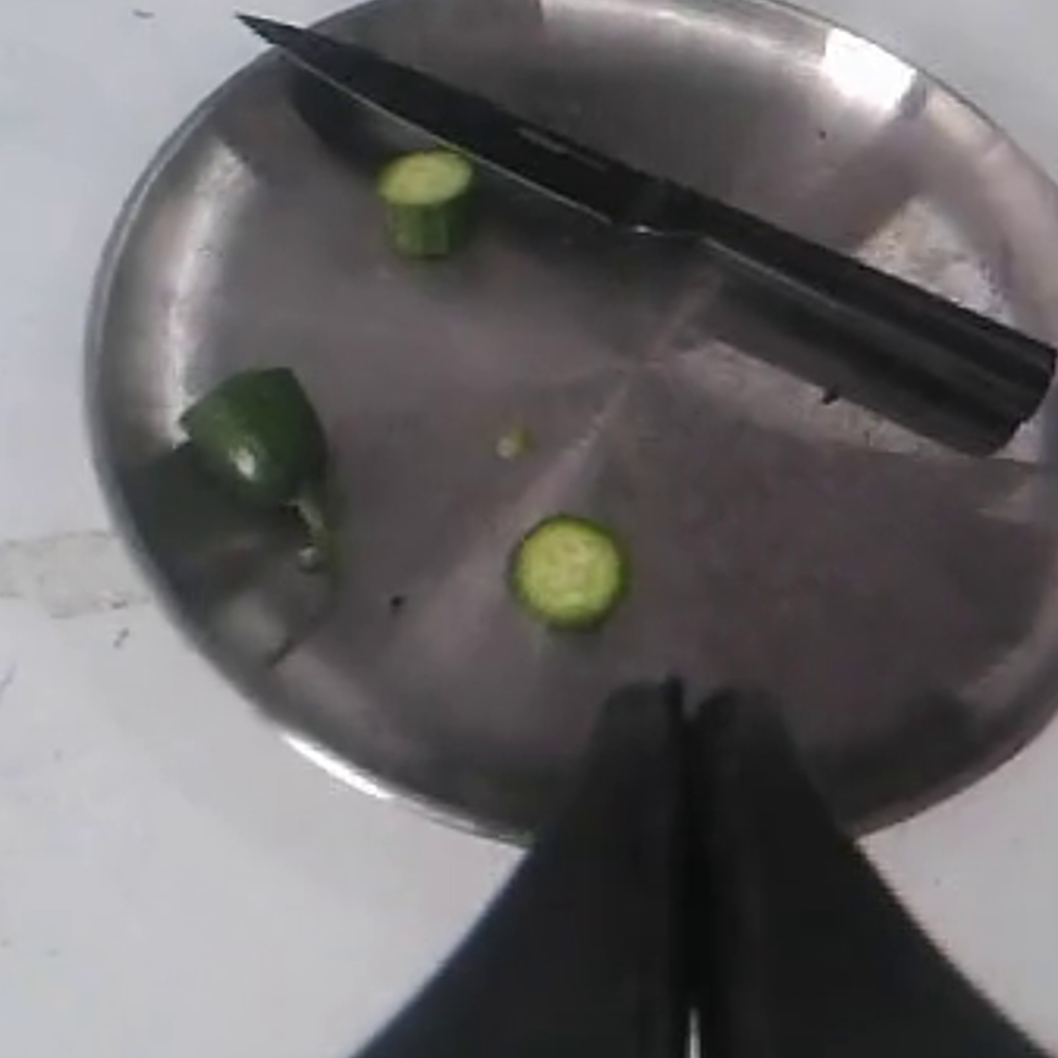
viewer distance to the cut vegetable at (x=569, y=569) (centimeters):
34.5
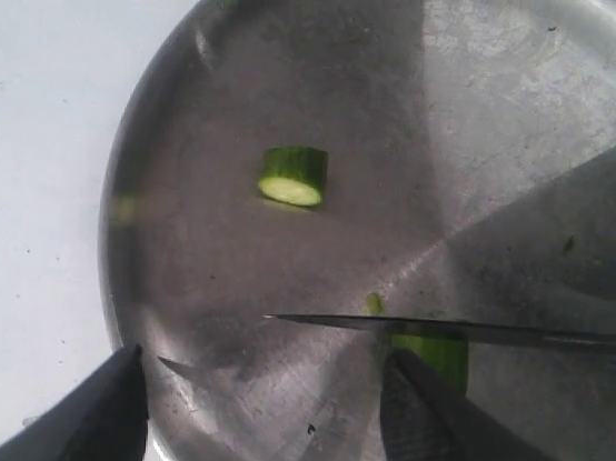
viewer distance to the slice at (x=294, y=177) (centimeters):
17.0
